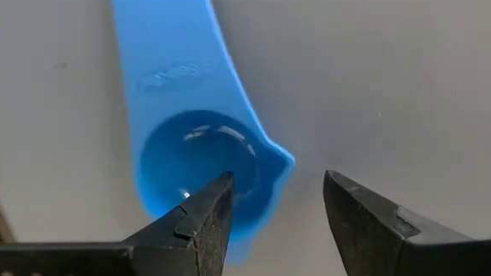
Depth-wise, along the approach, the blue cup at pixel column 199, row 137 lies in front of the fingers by 19 mm.
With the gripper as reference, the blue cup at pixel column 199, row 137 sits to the left.
